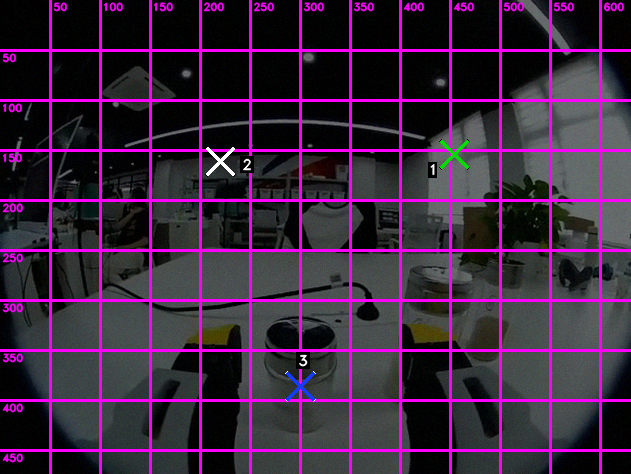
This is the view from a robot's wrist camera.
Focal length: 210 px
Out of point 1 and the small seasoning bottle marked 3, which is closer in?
Closer: the small seasoning bottle marked 3

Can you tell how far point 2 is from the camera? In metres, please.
4.80 m, roughly.

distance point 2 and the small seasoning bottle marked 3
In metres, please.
It's about 5.79 m.

